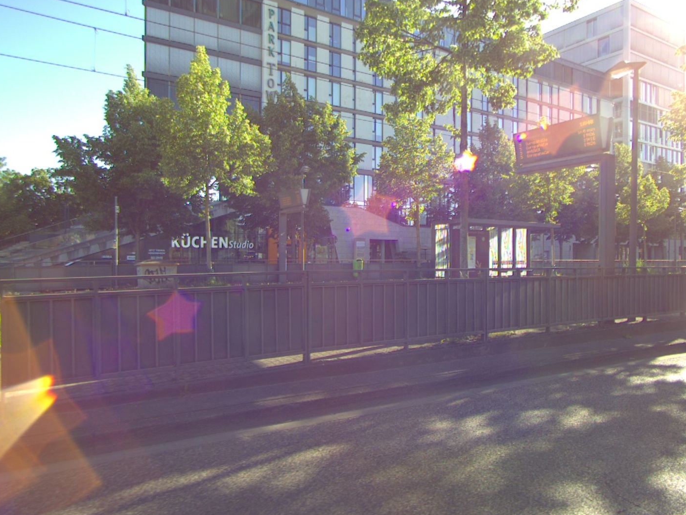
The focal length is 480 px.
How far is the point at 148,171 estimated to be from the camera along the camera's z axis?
23.3m

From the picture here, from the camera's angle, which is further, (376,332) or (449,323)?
(449,323)

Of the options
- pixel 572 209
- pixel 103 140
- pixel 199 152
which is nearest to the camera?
pixel 199 152

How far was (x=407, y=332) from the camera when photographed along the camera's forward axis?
600cm

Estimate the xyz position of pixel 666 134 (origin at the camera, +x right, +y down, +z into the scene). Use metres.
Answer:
(8.95, -3.29, 14.33)

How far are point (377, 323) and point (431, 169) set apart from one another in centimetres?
1768

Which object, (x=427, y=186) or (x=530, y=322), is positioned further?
(x=427, y=186)

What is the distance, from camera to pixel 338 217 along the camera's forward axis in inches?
1973

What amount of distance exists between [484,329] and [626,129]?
498cm

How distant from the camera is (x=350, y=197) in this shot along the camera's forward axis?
168 ft

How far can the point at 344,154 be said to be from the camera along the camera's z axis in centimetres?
2977

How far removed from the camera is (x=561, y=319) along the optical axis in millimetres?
7943

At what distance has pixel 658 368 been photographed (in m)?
6.83

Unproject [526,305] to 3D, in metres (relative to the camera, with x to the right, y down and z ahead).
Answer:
(2.65, 0.67, 7.32)

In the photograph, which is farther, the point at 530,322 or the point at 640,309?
the point at 640,309

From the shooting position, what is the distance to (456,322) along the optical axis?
6.49 metres

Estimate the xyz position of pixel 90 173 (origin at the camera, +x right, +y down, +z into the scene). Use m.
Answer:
(-12.76, -4.06, 23.23)

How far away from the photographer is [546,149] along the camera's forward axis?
9.53 m

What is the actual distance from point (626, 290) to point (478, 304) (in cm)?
386

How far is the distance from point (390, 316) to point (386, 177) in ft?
57.8

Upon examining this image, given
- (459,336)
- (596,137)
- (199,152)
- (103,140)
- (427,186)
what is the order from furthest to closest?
(103,140)
(427,186)
(199,152)
(596,137)
(459,336)

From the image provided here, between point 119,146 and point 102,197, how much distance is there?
471cm

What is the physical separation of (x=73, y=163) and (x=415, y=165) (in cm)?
1659
